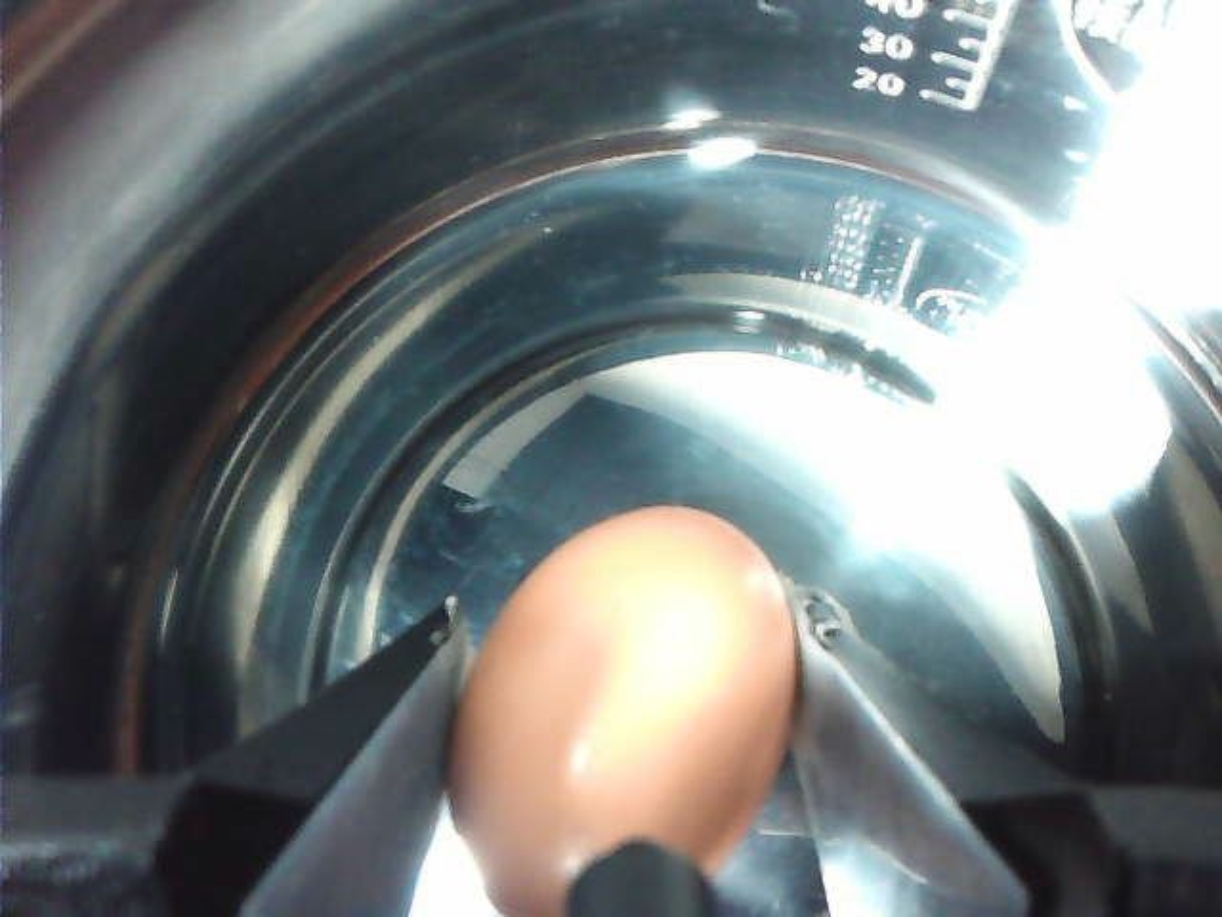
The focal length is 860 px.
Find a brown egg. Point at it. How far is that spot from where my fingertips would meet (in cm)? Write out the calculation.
Where the fingertips would meet: at (625, 621), depth ≈ 13.4 cm
Brown egg: at (627, 669), depth ≈ 10.0 cm
Ahead = object depth - fingertip depth = 10.0 - 13.4 = -3.4 cm
Right of the fingertips ≈ 0.0 cm
Down from the fingertips ≈ -0.1 cm
Total distance = √(ahead² + right² + down²) = √((-3.4)² + 0.0² + (-0.1)²) = 3.4 cm
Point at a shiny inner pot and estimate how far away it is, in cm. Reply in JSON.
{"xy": [287, 383], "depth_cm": 14.3}
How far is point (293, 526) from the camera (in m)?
0.153
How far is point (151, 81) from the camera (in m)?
0.100
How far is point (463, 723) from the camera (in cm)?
10.9
